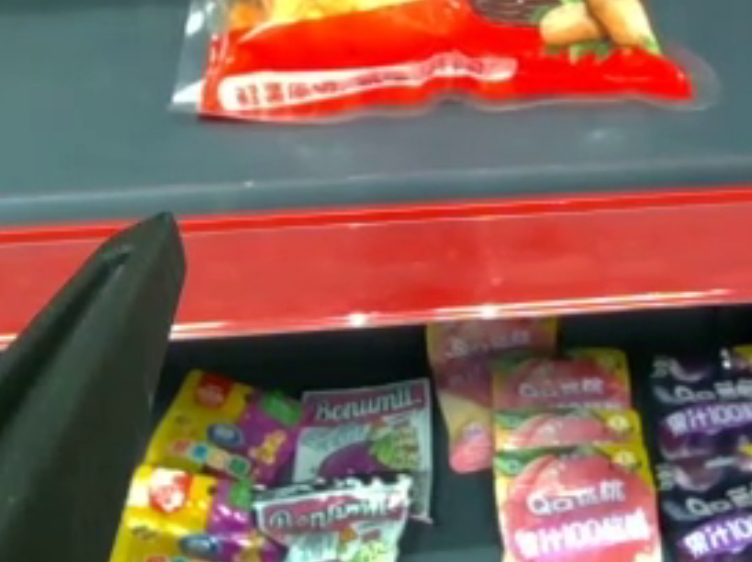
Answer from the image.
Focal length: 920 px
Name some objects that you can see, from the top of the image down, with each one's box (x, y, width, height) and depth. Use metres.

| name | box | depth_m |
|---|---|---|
| pink candy bag | [427, 317, 129, 157] | 0.767 |
| red snack bag | [493, 347, 138, 63] | 0.746 |
| white and purple candy bag | [292, 377, 140, 144] | 0.724 |
| red snack bag | [493, 408, 149, 44] | 0.698 |

